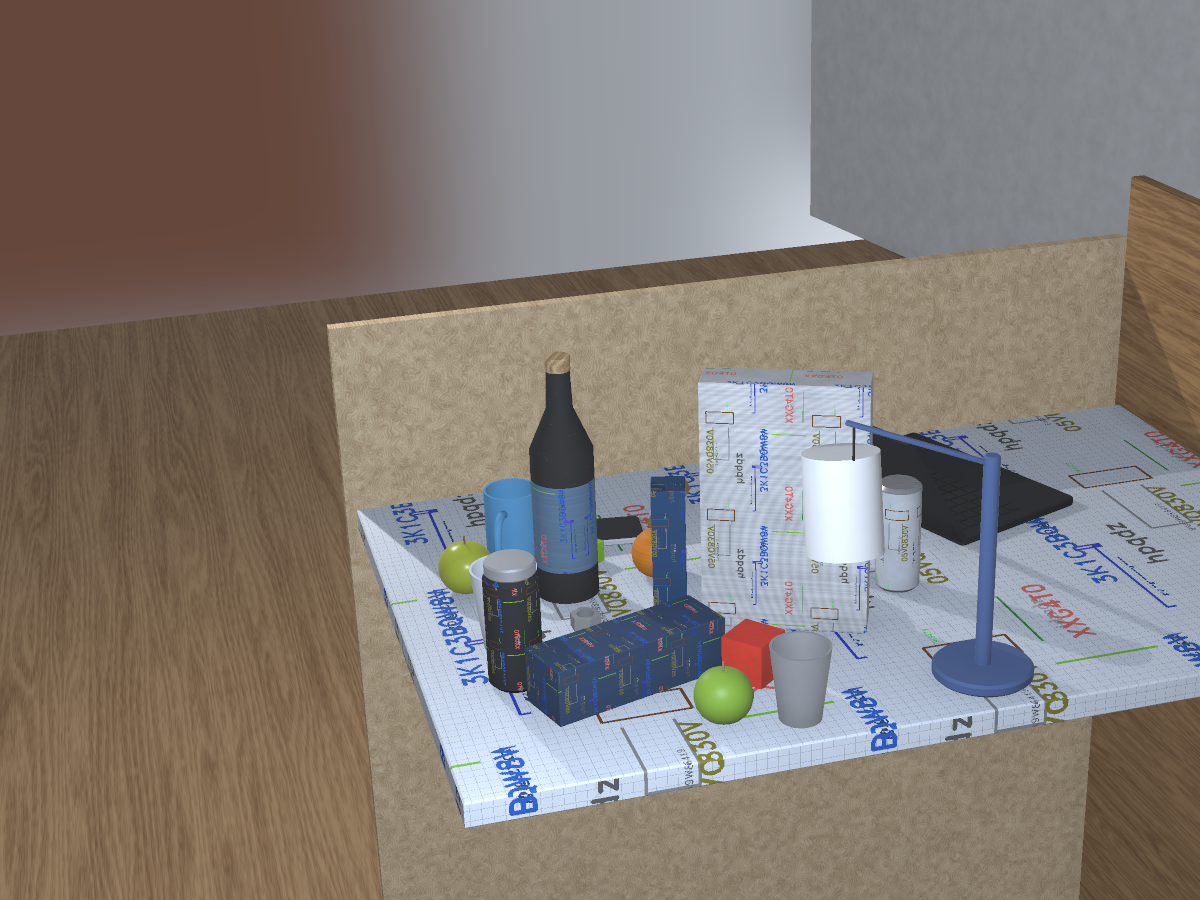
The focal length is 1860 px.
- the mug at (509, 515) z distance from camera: 2.27 m
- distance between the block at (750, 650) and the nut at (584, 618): 0.23 m
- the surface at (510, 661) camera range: 2.01 m
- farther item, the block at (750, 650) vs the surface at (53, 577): The surface at (53, 577)
